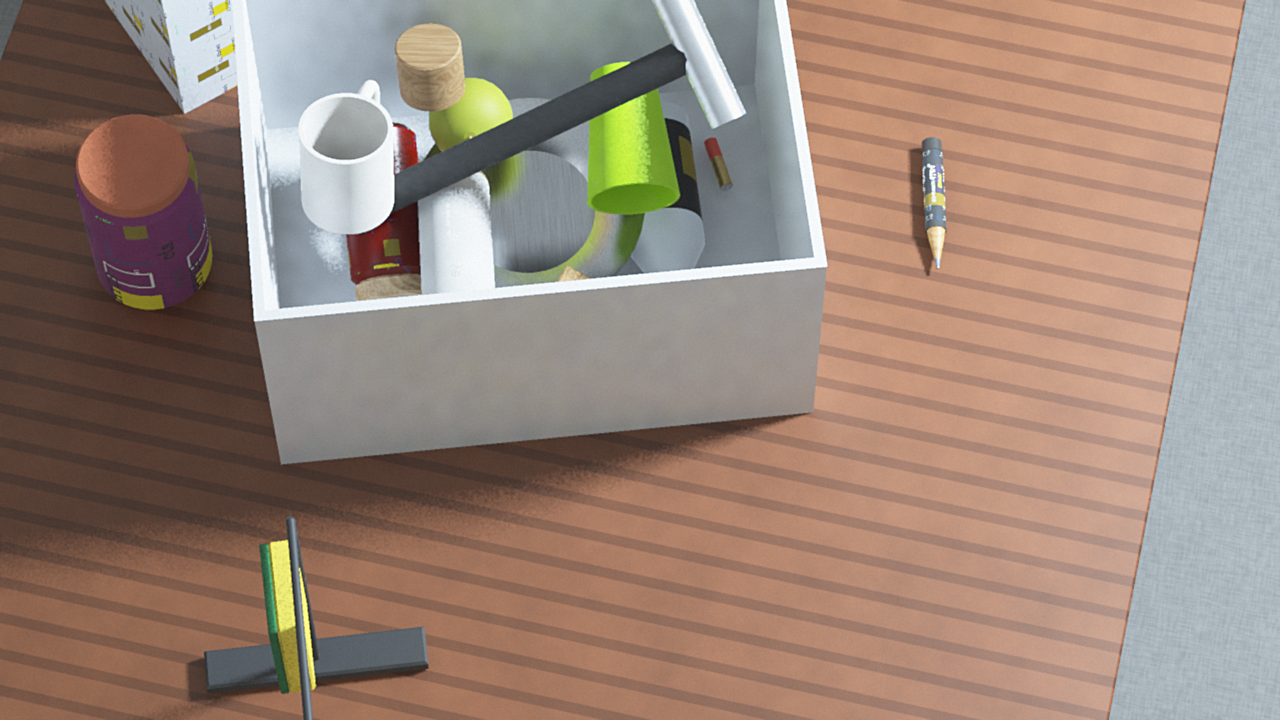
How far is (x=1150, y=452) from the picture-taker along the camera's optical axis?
2.757 meters

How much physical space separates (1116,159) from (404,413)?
605 millimetres

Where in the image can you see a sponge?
[283, 616]

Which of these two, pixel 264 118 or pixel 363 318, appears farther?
pixel 264 118

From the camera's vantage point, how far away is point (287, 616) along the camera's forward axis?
8.035 ft

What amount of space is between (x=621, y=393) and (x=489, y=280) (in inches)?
5.11

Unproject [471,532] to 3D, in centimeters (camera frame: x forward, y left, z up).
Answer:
(272.4, 12.4, -12.7)

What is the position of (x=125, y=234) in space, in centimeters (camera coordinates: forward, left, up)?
(270.8, 37.7, 9.2)

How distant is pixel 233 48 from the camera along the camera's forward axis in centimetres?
286.5

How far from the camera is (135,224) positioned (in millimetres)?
2697

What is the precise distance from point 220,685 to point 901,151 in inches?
26.86

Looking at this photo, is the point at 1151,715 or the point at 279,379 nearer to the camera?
the point at 279,379

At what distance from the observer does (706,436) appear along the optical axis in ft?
9.064

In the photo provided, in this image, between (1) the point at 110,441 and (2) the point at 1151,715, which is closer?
(1) the point at 110,441

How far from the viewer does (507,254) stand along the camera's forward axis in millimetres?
2794

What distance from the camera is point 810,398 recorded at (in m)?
2.752

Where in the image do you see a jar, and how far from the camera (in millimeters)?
[143,212], 2689 millimeters

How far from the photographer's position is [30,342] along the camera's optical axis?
2.800 metres

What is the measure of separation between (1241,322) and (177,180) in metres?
1.439
